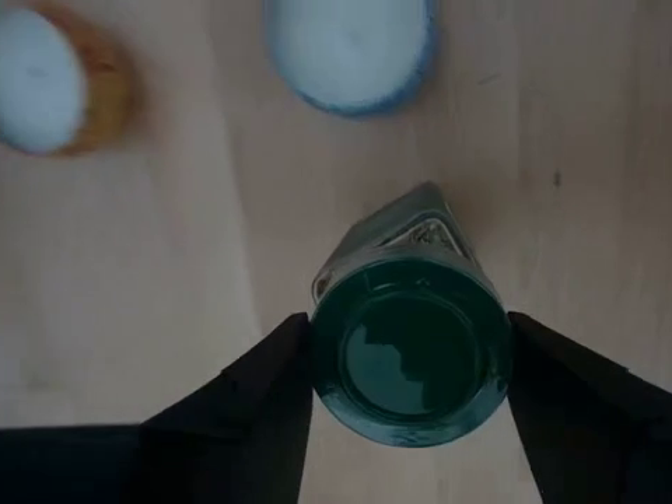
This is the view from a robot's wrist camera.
> What is the depth value of the green-lidded jar at column 413, row 354, in centimetres?
10.0
> Pick the nearer of the surface at column 483, row 182 and the surface at column 520, row 339.
surface at column 520, row 339
> Is the surface at column 476, row 217 further back in the scene than the surface at column 483, row 282?
yep
